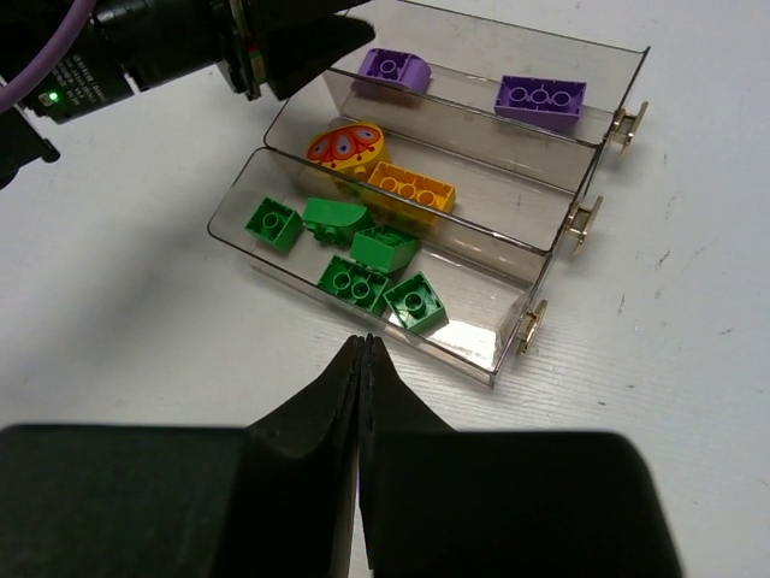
### When the small green brick at (277, 223) is pulled away from the purple brick at (544, 102), which side of the small green brick at (277, 223) goes last, left or right?
Right.

### If the curved green brick at (386, 249) stays put and the purple brick at (544, 102) is nudged sideways toward it, is the purple brick at (544, 102) nudged left or right?
Left.

